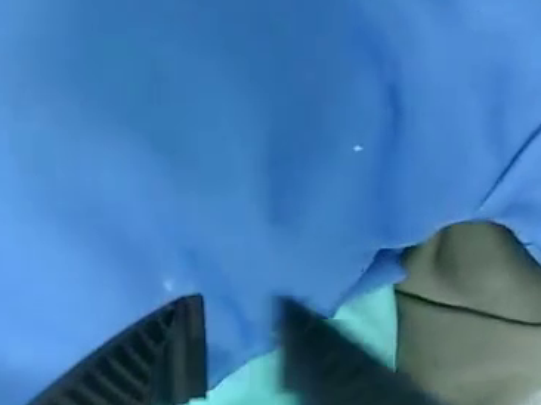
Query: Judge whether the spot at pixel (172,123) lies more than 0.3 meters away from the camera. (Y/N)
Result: N.
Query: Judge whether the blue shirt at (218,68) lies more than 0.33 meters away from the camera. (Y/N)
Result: N.
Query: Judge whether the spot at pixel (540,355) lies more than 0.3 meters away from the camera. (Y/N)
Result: N.
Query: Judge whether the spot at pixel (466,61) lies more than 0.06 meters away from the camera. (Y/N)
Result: Y.
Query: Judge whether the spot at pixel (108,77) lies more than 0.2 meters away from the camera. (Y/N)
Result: N.
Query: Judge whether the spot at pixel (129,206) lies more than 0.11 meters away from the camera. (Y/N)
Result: Y.
